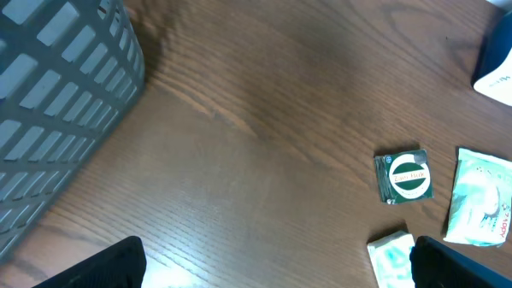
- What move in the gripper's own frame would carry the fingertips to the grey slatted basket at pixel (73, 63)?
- You'd move 5.1 inches to the left, 1.9 inches up and 4.4 inches forward.
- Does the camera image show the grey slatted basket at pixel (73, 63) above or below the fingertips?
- The grey slatted basket at pixel (73, 63) appears above the fingertips in the camera image.
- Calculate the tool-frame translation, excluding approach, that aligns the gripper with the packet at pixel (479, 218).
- The alignment correction needed for the packet at pixel (479, 218) in the tool frame is 10.3 inches to the right and 6.1 inches down.
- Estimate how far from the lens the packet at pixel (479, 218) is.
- That's 13.9 inches.
